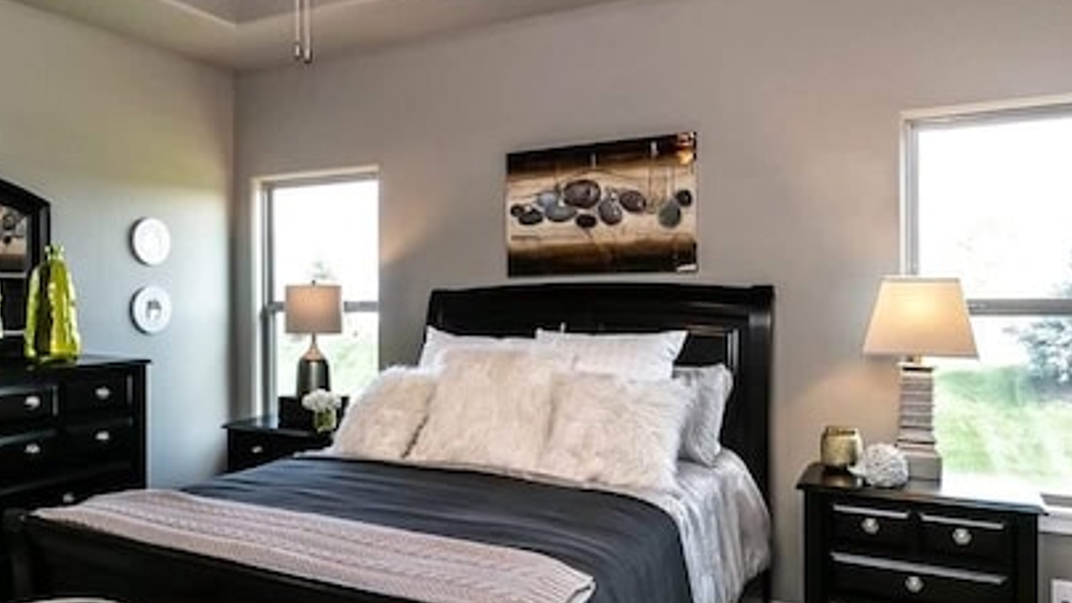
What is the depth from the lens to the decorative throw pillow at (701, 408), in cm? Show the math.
Opposite edges: (703, 366), (710, 465)
Physical size across the view ≈ 36.7 cm
Size in pixels = √((710 − 703)² + (465 − 366)²) = 99 px
Focal length ≈ 910 px
Distance = focal length × physical size / size in pixels = 910 × 36.7 / 99 = 337.3 cm
